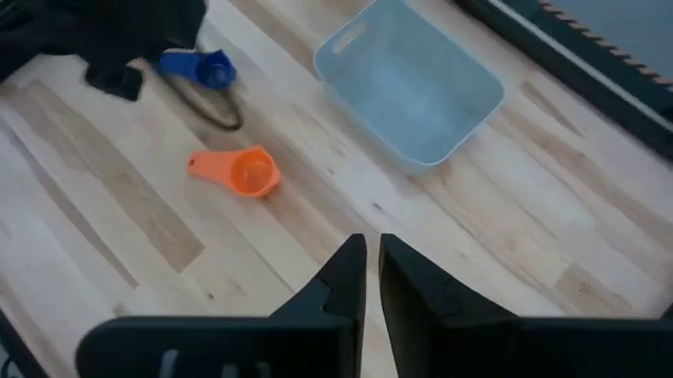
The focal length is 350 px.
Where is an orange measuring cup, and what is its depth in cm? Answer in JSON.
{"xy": [242, 169], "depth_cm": 44.2}
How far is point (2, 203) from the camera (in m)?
0.459
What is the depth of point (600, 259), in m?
0.405
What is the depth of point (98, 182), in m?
0.460
